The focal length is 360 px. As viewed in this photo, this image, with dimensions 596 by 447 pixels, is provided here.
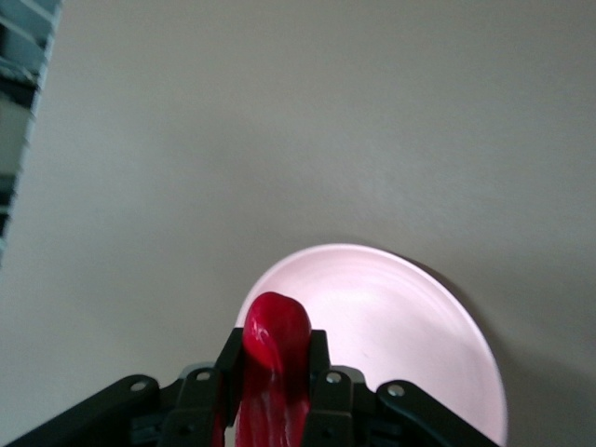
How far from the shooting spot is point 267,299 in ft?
0.48

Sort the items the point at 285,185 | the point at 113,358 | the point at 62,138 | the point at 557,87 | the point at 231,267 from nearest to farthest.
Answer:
the point at 557,87, the point at 285,185, the point at 231,267, the point at 113,358, the point at 62,138

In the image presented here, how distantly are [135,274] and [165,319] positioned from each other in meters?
0.07

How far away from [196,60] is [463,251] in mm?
305

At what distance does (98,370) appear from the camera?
424mm

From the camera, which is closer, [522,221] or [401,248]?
[522,221]

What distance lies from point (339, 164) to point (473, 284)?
0.429 ft

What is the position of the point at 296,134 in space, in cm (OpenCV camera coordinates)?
(-0.4, -7.9, 30.5)

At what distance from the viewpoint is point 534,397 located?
222mm

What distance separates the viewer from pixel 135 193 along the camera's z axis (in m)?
0.40

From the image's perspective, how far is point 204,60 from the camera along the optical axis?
1.165 ft

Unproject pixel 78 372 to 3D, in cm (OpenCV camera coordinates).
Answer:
(-27.5, 18.0, 44.3)

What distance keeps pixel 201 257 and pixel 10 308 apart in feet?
1.25

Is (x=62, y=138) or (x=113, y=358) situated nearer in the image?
(x=113, y=358)

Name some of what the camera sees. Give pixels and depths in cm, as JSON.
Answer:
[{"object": "red chili pepper", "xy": [273, 349], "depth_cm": 13.1}]

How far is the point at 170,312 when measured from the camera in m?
0.37

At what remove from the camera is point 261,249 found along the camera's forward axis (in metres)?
0.32

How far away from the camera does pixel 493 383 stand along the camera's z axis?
8.48 inches
